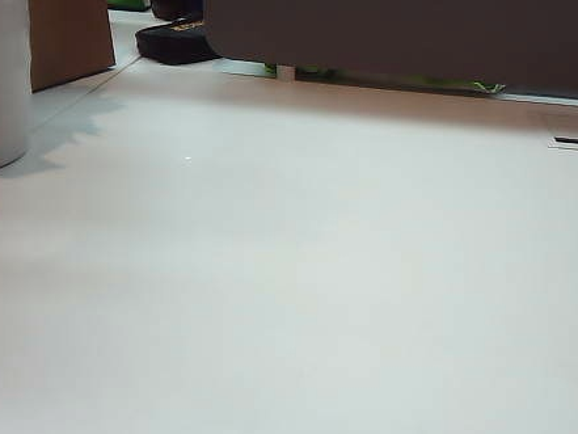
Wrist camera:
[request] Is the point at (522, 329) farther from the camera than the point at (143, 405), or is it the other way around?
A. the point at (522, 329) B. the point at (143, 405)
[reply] A
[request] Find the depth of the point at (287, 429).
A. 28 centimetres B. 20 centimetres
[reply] A
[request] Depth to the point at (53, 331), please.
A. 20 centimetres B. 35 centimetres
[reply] B
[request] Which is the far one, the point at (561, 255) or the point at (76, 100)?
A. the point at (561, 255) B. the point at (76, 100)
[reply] B
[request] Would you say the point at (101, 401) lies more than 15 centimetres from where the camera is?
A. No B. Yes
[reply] B
